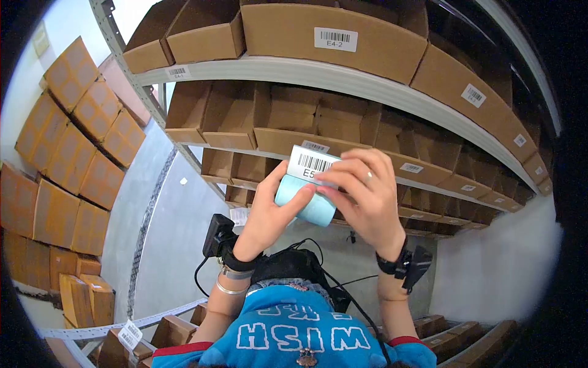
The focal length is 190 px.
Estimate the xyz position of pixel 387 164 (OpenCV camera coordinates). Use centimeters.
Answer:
(12.2, -1.8, 19.0)

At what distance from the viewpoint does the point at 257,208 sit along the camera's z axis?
9.06 inches

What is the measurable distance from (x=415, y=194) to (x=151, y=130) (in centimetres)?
283.5

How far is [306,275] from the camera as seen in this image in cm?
52.2

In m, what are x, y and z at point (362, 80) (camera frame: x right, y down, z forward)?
(0.155, -0.192, 0.301)

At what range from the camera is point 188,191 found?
1674 mm

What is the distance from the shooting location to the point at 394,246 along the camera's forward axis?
0.208 meters

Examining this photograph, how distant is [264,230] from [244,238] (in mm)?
33

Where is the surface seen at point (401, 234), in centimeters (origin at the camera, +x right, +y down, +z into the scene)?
(16.6, 7.5, 21.4)

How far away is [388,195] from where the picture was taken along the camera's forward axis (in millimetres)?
179

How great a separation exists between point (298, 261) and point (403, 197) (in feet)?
2.071

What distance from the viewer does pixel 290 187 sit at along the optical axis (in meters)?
0.229

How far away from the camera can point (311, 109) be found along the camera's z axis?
542 mm

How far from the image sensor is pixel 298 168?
239 millimetres

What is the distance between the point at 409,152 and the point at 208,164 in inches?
38.08

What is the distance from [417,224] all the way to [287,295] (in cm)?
132.9

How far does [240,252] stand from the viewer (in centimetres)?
23.4

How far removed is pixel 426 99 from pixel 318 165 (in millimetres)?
298

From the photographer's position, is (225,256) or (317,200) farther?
(225,256)
